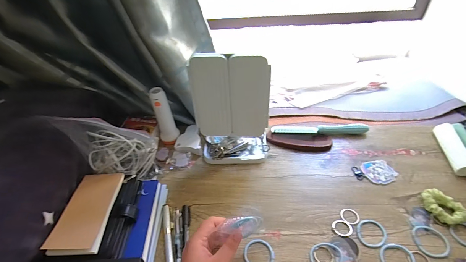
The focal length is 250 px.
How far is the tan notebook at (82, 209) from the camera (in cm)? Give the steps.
Edge pixels: (115, 173), (66, 255)
Real span ≈ 15.3 cm
Span in pixels = √((115 - 66)² + (255 - 173)²) = 96 px
Depth = focal length · real span / span in pixels = 250 · 15.3 / 96 = 39.8 cm
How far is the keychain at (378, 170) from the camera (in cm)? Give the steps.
Edge pixels: (353, 173), (398, 173)
Real span ≈ 9.1 cm
Span in pixels = 398 - 353 = 45 px
Depth = focal length · real span / span in pixels = 250 · 9.1 / 45 = 50.6 cm
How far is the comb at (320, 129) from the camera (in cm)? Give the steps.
Edge pixels: (270, 130), (369, 128)
Real span ≈ 23.7 cm
Span in pixels = √((369 - 270)² + (130 - 128)²) = 99 px
Depth = focal length · real span / span in pixels = 250 · 23.7 / 99 = 59.8 cm
